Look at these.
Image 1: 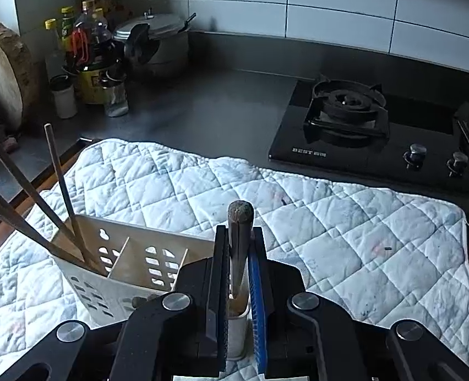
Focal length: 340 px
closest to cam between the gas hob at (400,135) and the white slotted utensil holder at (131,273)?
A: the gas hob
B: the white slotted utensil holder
B
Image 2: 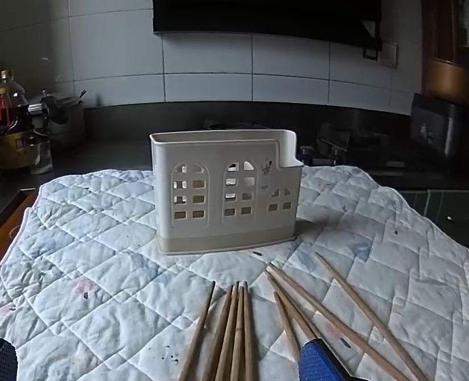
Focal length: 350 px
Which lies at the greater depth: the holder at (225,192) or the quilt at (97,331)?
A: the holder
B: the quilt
A
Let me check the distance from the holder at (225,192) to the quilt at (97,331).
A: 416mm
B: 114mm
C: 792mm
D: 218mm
D
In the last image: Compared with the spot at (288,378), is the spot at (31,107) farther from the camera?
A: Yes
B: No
A
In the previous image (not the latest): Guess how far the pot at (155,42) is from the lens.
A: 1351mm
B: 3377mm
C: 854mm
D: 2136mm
C
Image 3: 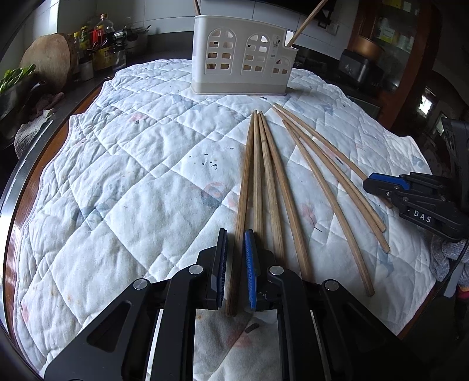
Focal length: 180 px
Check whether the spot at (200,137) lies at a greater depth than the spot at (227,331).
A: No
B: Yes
B
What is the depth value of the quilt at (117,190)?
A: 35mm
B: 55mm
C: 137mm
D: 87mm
C
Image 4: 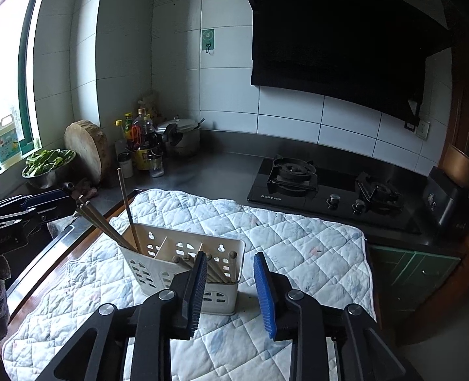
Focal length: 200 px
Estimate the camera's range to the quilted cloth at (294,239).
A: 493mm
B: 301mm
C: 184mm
A
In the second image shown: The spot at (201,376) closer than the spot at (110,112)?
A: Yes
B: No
A
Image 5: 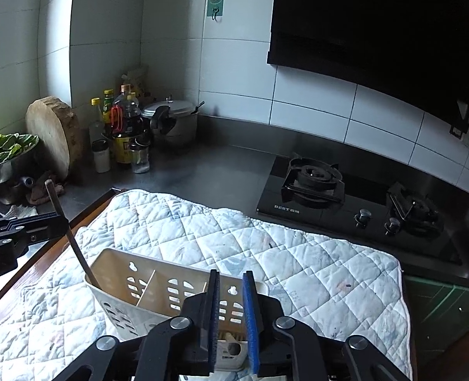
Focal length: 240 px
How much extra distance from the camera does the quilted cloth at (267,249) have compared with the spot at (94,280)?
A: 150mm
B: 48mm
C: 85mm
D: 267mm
D
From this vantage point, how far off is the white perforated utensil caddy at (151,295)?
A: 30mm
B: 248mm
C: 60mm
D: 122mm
B
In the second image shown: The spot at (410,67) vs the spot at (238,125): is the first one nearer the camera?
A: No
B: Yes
A
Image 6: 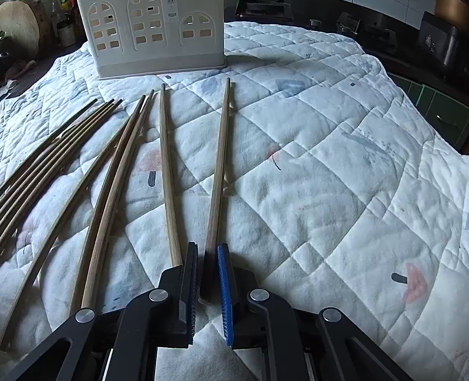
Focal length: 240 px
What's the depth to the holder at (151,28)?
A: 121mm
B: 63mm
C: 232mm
C
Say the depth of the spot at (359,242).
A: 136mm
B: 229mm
A
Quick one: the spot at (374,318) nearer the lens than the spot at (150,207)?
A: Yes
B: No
A
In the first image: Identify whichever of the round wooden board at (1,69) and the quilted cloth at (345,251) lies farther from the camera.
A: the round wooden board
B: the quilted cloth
A
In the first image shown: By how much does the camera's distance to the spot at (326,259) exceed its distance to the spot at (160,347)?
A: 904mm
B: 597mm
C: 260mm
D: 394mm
D
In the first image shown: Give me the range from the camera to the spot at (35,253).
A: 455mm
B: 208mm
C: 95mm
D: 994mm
A
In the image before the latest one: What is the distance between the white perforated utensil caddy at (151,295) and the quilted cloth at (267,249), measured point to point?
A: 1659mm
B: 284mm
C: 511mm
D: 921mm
B
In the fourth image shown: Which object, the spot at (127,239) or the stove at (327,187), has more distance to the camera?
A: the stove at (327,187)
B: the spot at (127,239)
A
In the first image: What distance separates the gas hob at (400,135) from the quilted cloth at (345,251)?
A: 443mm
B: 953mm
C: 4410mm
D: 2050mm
A
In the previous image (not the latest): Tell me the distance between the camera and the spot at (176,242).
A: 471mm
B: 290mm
A
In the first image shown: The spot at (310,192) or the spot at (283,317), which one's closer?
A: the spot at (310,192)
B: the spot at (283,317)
B
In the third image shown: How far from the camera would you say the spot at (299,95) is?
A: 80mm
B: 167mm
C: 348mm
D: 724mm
C
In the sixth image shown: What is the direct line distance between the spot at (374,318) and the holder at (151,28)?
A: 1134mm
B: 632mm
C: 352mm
C
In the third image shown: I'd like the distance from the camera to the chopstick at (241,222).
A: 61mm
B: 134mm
B
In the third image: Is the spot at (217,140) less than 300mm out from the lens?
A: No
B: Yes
B
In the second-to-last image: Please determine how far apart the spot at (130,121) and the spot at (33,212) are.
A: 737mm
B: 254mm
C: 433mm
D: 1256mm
C
